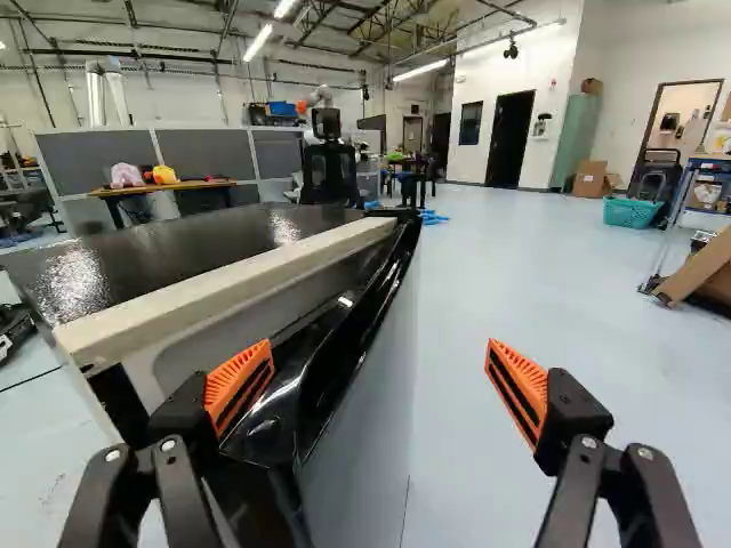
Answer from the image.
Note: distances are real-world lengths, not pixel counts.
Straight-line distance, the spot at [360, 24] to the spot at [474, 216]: 588 cm.
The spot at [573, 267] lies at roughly 231 cm from the camera.
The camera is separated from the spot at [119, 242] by 35 cm.
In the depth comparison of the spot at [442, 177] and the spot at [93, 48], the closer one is the spot at [93, 48].
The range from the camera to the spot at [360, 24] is 629 cm.
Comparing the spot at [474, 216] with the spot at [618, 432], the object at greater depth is the spot at [474, 216].
